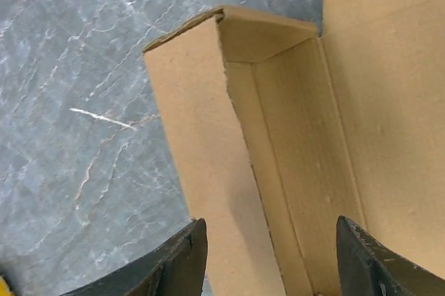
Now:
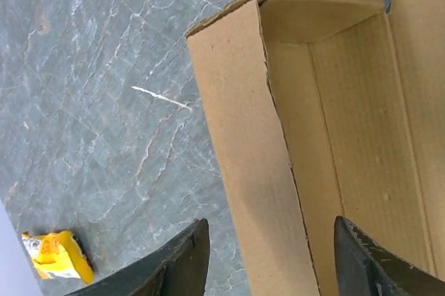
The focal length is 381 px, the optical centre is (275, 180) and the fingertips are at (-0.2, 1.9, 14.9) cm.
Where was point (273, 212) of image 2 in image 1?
[236, 211]
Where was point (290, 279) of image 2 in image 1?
[254, 272]
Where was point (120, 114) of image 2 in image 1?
[57, 137]
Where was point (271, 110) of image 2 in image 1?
[231, 115]
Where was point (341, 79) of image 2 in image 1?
[281, 95]
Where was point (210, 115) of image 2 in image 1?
[168, 124]
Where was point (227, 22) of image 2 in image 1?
[186, 38]
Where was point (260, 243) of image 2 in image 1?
[223, 241]
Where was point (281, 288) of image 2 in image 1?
[244, 283]
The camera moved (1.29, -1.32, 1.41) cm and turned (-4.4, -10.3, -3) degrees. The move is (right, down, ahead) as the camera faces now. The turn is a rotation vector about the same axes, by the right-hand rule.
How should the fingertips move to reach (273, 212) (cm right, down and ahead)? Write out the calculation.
In image 1: (236, 211)
Lens distortion: small
With the camera's turn undone = (236, 211) rotated by (4.4, 10.3, 3) degrees = (304, 181)
Disparity in x = 304 − 273 = 31 px
Pixels from centre = 304 − 275 = 29 px
Depth = (focal length × move right − pixels from centre × move ahead) ÷ disparity = (381 × 1.29 − 29 × 1.41) ÷ 31 = (491.49 − 40.89) ÷ 31 = 450.6 ÷ 31 = 14.5 cm
Right of the camera = (x − centre x) × depth ÷ focal length = (273 − 275) × 14.5 ÷ 381 = -0.1 cm
Down from the camera = (y − centre y) × depth ÷ focal length = (212 − 180) × 14.5 ÷ 381 = 1.2 cm
Offset = (right, down, depth) − fingertips = (-0.1, 1.2, 14.5) − (-0.2, 1.9, 14.9) = (0.1, -0.7, -0.4) cm
Would closing now pinch that exact spot? yes
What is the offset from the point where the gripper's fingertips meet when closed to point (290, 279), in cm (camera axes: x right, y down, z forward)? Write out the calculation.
In image 1: (254, 272)
Lens distortion: small
With the camera's turn undone = (254, 272) rotated by (4.4, 10.3, 3) degrees = (319, 242)
Disparity in y = 242 − 279 = -37 px
Pixels from centre = 242 − 180 = 62 px
Depth = (focal length × move down − pixels from centre × move ahead) ÷ disparity = (381 × (-1.32) − 62 × 1.41) ÷ (-37) = (-502.92 − 87.42) ÷ (-37) = -590.34 ÷ (-37) = 16.0 cm
Right of the camera = (x − centre x) × depth ÷ focal length = (290 − 275) × 16.0 ÷ 381 = 0.6 cm
Down from the camera = (y − centre y) × depth ÷ focal length = (279 − 180) × 16.0 ÷ 381 = 4.2 cm
Offset = (right, down, depth) − fingertips = (0.6, 4.2, 16.0) − (-0.2, 1.9, 14.9) = (0.8, 2.3, 1.1) cm
Would closing now pinch that exact spot? no
